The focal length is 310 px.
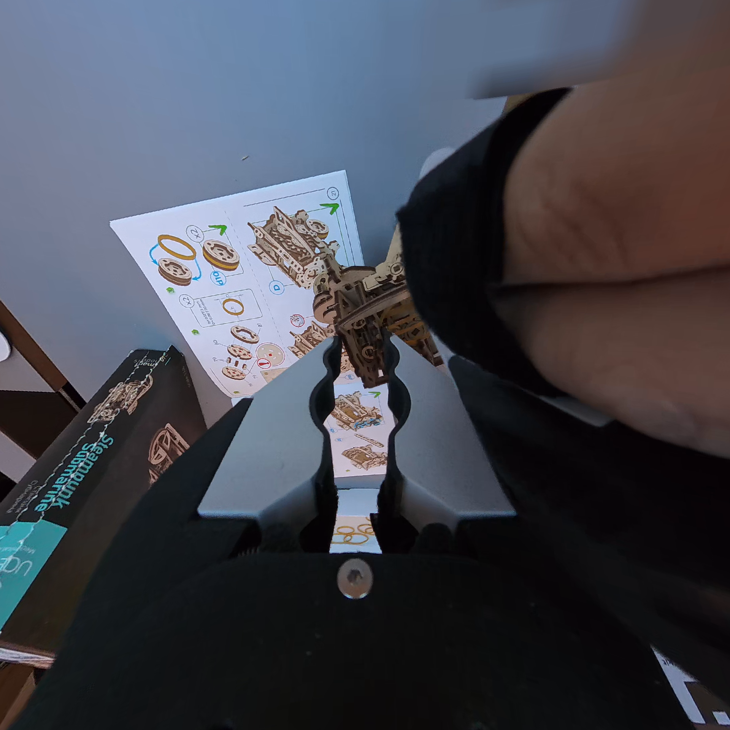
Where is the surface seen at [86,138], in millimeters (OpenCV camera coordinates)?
(-138, -112, 152)

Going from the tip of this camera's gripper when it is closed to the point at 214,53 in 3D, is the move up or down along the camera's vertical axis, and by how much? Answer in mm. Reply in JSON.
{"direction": "up", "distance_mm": 119}

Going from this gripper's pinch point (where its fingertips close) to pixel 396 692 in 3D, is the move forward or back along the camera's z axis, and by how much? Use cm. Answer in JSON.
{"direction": "back", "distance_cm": 11.3}

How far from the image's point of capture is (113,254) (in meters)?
0.191

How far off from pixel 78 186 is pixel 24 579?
0.624ft

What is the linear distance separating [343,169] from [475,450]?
152mm

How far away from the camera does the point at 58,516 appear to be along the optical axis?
0.144 meters

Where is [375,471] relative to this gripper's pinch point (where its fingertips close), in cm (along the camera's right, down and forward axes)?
(1.3, 13.8, 20.2)

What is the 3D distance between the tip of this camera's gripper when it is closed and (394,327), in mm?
16

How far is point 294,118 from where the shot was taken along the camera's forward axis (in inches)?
5.72

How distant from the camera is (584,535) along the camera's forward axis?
36 mm

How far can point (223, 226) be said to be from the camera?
7.02 inches

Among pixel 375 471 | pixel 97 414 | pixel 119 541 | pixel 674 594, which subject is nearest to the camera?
pixel 674 594

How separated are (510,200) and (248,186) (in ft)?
0.564

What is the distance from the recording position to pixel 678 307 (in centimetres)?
2.8

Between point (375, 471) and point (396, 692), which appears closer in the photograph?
point (396, 692)

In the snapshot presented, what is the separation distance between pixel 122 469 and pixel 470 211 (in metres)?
0.229

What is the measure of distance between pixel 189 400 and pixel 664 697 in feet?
0.952

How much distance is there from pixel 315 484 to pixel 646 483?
58 millimetres

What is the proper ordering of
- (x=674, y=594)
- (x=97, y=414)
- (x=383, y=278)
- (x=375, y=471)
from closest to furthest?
1. (x=674, y=594)
2. (x=383, y=278)
3. (x=97, y=414)
4. (x=375, y=471)

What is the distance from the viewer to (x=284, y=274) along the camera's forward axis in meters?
0.198

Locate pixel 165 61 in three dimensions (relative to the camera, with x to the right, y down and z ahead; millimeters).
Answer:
(-87, -132, 133)

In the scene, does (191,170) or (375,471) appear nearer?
(191,170)

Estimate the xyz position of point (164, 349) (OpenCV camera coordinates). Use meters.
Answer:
(-0.157, -0.012, 0.240)

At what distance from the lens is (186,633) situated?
0.146ft

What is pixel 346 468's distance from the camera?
352 millimetres

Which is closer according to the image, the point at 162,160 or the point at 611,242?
the point at 611,242
